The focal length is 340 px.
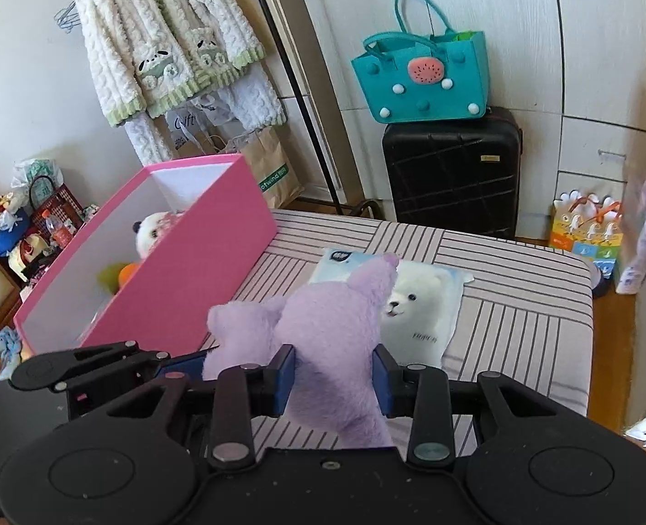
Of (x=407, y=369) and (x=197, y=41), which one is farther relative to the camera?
(x=197, y=41)

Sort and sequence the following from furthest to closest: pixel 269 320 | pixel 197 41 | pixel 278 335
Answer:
pixel 197 41
pixel 269 320
pixel 278 335

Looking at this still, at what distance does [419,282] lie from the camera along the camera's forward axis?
0.887 feet

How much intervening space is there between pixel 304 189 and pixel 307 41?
2.021 feet

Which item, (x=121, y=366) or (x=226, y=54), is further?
(x=226, y=54)

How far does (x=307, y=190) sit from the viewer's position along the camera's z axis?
1.467 meters

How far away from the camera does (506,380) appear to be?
0.266ft

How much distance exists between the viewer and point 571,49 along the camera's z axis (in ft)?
1.806

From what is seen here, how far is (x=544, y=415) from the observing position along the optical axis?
2.49 inches

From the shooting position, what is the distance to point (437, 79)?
656 millimetres

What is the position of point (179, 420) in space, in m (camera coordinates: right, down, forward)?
(-0.035, 0.038, 0.072)

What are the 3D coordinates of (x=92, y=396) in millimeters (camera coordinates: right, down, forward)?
(-122, 68, 138)

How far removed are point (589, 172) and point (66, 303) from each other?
1.240m

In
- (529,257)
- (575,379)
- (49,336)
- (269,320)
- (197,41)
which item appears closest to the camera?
(269,320)

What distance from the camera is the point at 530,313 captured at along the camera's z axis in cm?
23.9

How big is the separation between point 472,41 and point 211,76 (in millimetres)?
785

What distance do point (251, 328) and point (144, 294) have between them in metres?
0.148

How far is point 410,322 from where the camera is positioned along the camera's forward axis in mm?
248

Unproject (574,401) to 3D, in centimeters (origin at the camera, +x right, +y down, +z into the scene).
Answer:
(17.9, 9.7, 17.8)

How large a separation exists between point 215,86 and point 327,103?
452 millimetres

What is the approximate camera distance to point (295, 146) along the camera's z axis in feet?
4.513

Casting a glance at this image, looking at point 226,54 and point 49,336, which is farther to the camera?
point 226,54

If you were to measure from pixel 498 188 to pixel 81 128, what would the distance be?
161.8 centimetres
